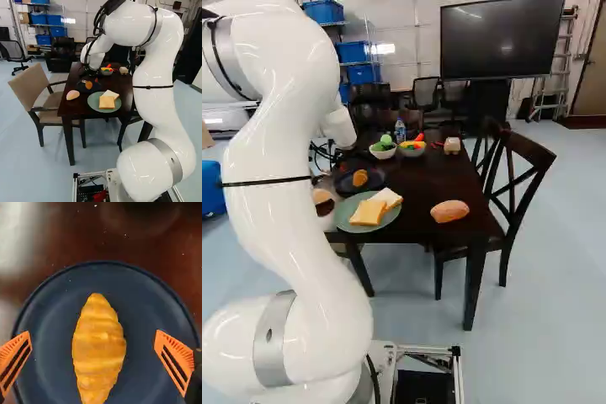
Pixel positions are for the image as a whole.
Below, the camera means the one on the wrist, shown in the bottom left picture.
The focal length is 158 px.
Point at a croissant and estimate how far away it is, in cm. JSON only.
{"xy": [98, 350], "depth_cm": 18.0}
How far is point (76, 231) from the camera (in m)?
0.274
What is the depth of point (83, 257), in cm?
26.2
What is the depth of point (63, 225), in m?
0.280
